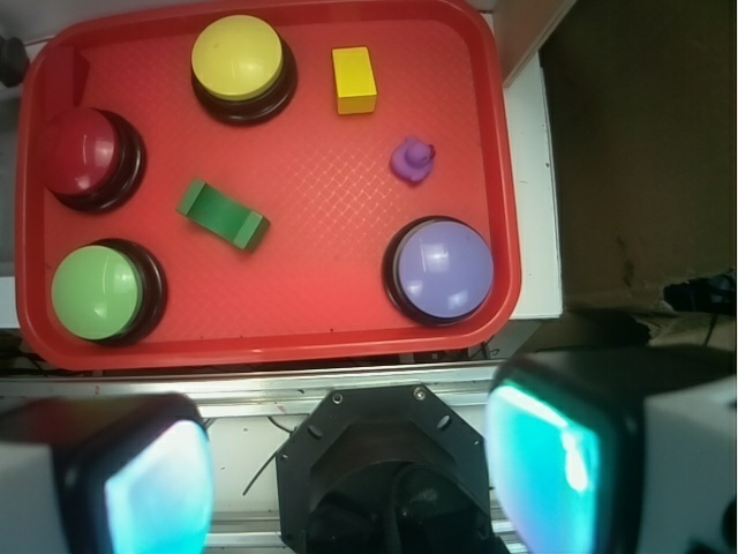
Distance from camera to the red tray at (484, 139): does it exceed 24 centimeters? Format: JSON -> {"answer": true}
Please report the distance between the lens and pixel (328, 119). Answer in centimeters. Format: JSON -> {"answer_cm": 32.2}
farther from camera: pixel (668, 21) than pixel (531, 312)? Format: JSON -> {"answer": false}
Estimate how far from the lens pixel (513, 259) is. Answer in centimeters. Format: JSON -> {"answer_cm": 30.6}
